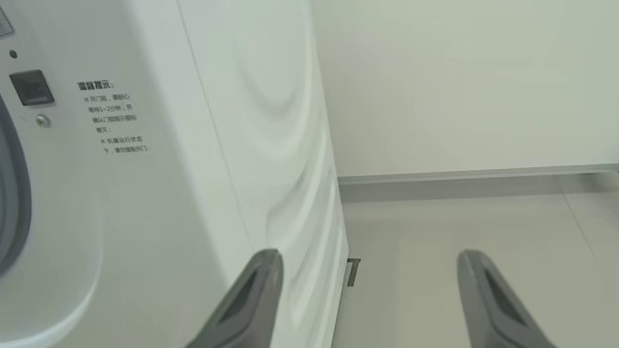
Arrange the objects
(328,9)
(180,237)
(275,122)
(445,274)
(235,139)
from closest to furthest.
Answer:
(180,237), (235,139), (275,122), (445,274), (328,9)

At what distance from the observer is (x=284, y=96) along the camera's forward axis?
1.815ft

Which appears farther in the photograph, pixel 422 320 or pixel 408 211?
pixel 408 211

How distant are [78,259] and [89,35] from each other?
18.9 cm

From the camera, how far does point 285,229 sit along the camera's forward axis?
1.675ft

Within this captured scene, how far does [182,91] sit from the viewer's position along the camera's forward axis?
31.7 cm

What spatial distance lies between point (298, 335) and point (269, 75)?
29.1cm

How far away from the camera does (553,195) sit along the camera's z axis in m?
1.041

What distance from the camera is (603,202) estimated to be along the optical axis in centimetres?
96.6

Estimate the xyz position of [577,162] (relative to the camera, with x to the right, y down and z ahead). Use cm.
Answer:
(59.7, -3.1, 97.1)

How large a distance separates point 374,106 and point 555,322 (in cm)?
57.9

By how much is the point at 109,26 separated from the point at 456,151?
2.834 ft

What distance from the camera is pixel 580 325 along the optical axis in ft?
2.112

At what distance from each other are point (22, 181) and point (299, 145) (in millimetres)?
317

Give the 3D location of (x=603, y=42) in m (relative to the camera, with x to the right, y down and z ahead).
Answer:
(0.569, -0.256, 0.870)

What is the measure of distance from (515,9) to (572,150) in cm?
32.7

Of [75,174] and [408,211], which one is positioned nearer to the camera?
[75,174]

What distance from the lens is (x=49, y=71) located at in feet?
1.050

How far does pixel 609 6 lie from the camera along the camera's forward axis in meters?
0.846

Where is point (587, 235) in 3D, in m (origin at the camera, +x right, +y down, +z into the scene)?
(0.569, 0.120, 0.865)

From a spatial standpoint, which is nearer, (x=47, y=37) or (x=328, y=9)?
(x=47, y=37)

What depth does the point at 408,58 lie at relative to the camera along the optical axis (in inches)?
37.79

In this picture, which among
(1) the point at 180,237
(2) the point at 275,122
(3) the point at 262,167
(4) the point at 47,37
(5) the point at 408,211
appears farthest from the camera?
(5) the point at 408,211
